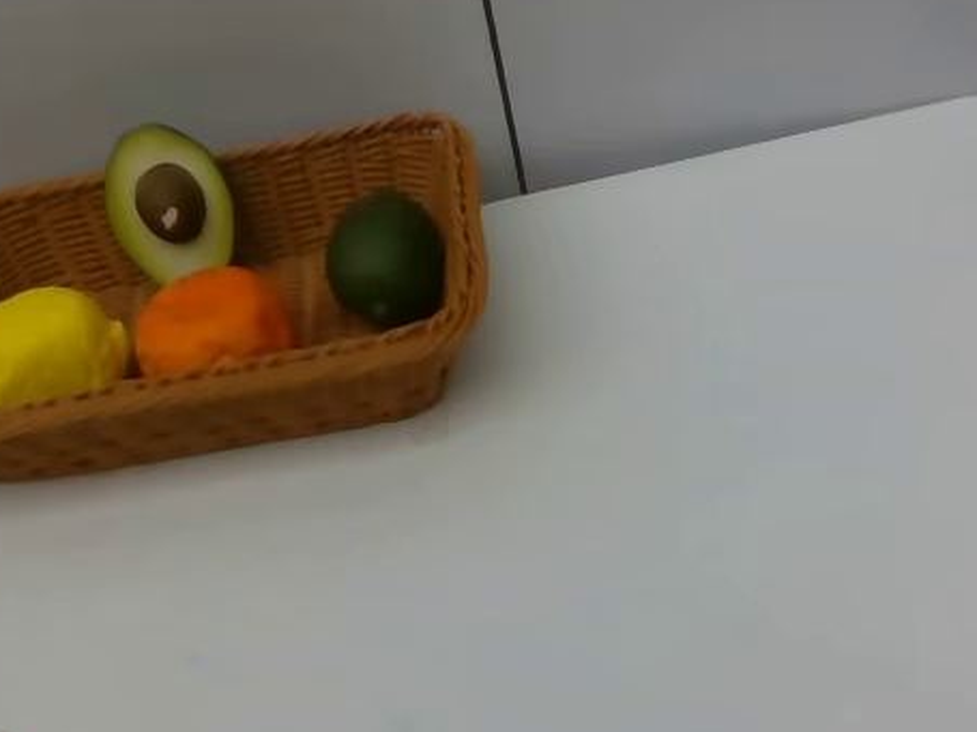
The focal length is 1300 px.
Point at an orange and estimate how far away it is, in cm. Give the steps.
Position in the image: (213, 316)
Endpoints: (134, 336), (285, 300)
Size in pixels = √((285 − 134)² + (336 − 300)²) = 155 px
Physical size ≈ 7.1 cm
Distance from the camera = focal length × physical size / size in pixels = 1300 × 7.1 / 155 = 59.5 cm
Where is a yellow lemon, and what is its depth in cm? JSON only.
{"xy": [41, 344], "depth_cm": 60.6}
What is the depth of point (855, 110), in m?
0.735
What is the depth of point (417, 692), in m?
0.498
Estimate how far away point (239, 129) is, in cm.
71.9
